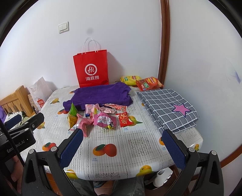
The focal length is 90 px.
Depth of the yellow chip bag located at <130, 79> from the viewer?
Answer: 27.5 inches
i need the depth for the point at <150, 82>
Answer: 25.1 inches
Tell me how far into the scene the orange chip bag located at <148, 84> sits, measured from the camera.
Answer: 24.8 inches
